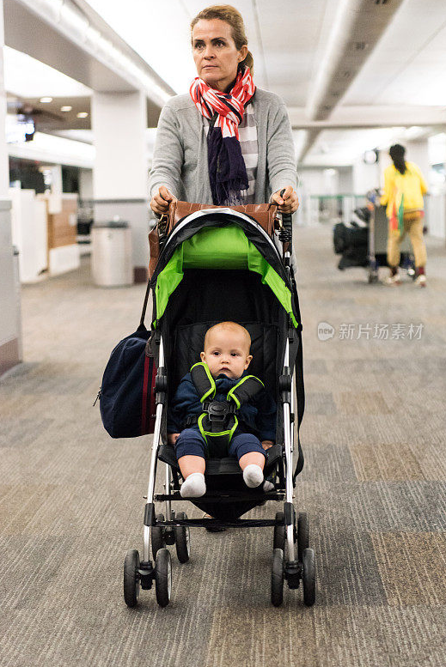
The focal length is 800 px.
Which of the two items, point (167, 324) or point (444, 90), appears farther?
point (444, 90)

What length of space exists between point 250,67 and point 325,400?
7.25 feet

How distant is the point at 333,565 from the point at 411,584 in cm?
23

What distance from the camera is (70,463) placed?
3.20 meters

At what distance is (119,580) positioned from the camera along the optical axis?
216 centimetres

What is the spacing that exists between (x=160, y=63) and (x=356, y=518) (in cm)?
911

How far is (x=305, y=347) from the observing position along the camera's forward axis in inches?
226

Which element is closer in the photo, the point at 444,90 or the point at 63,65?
the point at 63,65

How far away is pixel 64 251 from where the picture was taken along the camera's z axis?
13.5 m

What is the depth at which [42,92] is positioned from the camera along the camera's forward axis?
11.6 meters

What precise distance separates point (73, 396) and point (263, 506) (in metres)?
1.93

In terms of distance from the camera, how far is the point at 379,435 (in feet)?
11.5

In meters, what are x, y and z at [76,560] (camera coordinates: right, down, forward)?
(-0.42, 0.66, 2.30)

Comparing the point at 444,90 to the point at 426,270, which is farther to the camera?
the point at 444,90

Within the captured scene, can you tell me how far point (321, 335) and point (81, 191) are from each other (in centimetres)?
2302

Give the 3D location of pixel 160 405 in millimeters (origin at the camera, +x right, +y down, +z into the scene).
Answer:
(-163, 187, 2063)

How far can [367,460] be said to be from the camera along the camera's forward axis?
10.4 feet

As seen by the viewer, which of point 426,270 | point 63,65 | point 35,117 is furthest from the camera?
point 35,117

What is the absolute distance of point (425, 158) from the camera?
23.4 meters

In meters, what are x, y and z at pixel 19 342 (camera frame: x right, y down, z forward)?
(-1.34, 0.06, 5.25)

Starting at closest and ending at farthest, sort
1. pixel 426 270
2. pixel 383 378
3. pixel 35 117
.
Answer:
pixel 383 378 < pixel 426 270 < pixel 35 117

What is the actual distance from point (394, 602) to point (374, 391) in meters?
2.41

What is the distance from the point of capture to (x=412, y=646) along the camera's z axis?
1793mm
